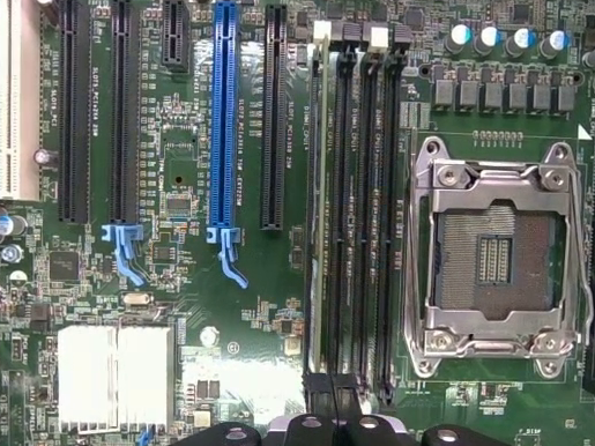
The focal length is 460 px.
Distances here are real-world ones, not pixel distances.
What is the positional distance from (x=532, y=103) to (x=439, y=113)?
0.040m

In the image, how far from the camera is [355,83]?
19.4cm

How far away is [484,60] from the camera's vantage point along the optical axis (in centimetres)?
19.5

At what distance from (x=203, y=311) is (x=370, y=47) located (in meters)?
0.127

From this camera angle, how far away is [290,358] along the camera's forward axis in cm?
19.4

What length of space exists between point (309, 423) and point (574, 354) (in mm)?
149

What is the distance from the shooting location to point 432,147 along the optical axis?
196 mm

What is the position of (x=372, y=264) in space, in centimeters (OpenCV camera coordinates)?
(3.2, 1.8, 19.4)

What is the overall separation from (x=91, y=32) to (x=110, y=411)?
6.20 inches

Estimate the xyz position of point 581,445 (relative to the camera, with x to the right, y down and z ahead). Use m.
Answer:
(0.129, 0.101, 0.195)

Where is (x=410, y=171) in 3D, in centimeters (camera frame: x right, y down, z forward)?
(4.8, -2.2, 19.4)

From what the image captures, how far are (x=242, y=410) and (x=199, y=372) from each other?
2.5cm

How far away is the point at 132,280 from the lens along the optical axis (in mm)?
194

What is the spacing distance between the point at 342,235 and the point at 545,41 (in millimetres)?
119

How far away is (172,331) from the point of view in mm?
193

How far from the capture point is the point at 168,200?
0.195 metres

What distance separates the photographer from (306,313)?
0.193 meters

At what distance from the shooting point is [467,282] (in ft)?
0.628
